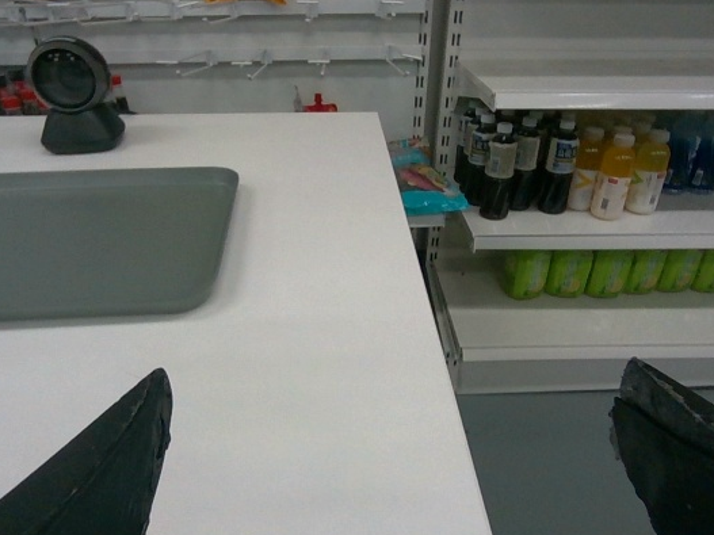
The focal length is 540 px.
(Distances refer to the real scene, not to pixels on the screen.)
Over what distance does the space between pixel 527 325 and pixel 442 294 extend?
232 millimetres

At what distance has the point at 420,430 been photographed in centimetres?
30.9

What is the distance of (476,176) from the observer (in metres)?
1.258

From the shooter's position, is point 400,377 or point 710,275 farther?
point 710,275

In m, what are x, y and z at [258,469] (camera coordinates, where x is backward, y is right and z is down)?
(-0.284, -0.052, 0.105)

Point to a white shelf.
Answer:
(615, 87)

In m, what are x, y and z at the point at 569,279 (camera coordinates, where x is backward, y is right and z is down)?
(-1.400, 0.539, 0.030)

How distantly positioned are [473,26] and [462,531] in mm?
1269

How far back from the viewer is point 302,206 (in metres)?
0.562

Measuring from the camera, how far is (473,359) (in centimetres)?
127.2

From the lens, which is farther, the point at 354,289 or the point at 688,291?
the point at 688,291

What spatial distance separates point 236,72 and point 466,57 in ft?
1.843

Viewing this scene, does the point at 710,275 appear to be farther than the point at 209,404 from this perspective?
Yes

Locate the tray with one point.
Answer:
(48,243)

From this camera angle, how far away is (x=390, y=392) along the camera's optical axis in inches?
13.20

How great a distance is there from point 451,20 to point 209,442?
123.8 cm

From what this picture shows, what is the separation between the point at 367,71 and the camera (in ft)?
4.369

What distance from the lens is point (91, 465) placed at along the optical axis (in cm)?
7.3

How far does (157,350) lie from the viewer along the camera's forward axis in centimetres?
36.5
